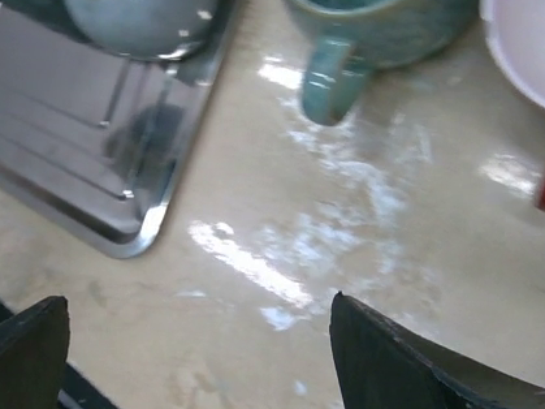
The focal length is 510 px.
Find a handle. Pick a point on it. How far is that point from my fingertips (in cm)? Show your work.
Where the fingertips would meet: pixel (198, 305), depth ~ 14.9 cm
Handle: pixel (336, 80), depth ~ 25.4 cm
Ahead = object depth - fingertip depth = 25.4 - 14.9 = 10.5 cm
Right of the fingertips ~ 6.8 cm
Down from the fingertips ~ -9.9 cm
Distance = sqrt(ahead**2 + right**2 + down**2) = sqrt(10.5**2 + 6.8**2 + (-9.9)**2) = 16.0 cm
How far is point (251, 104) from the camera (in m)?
0.352
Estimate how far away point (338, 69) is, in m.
0.252
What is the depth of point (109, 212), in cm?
41.6
